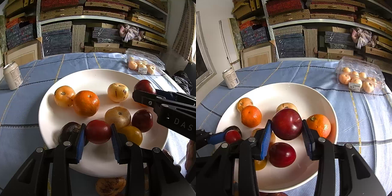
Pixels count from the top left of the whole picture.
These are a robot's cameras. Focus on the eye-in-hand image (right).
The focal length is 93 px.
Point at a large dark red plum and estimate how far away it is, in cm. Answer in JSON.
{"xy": [287, 124], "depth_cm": 10.2}
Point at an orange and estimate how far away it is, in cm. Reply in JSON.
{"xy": [318, 126], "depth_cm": 12.8}
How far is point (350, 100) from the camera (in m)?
0.21
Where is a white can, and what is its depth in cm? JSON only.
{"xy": [230, 77], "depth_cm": 35.3}
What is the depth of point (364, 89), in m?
0.21
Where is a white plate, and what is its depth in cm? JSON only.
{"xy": [285, 90], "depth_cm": 25.4}
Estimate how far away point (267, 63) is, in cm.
52.9
